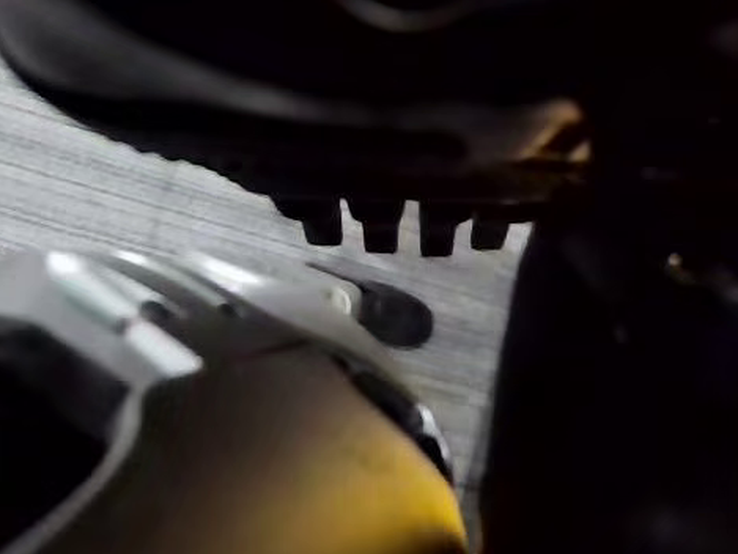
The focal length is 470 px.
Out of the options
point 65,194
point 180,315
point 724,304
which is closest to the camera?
point 724,304

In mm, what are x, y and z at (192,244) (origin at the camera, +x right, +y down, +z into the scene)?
(-204, -37, 576)

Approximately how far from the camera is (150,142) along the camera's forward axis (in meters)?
0.08

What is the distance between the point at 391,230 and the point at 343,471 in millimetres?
55

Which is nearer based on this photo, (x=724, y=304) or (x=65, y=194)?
(x=724, y=304)

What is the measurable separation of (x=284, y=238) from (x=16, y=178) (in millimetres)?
286

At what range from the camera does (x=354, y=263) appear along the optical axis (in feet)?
2.01

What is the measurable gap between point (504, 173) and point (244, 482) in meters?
0.05

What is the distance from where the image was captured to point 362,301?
0.60 metres

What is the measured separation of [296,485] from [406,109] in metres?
0.05

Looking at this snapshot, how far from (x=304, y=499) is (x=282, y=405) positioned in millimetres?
20

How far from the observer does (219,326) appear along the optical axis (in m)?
0.10

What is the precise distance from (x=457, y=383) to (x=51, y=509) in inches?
23.77

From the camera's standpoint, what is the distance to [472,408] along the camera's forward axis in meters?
0.62

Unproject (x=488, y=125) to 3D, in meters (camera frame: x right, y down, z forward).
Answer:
(0.013, -0.017, 0.052)

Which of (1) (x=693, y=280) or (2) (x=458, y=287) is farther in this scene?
(2) (x=458, y=287)

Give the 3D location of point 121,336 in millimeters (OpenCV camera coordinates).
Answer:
(-35, 9, 72)

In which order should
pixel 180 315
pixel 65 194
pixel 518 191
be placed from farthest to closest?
1. pixel 65 194
2. pixel 180 315
3. pixel 518 191

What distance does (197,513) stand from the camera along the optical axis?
2.12 inches

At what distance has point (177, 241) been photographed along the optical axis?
57.7cm

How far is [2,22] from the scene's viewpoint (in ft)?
0.22

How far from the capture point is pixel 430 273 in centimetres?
62.5
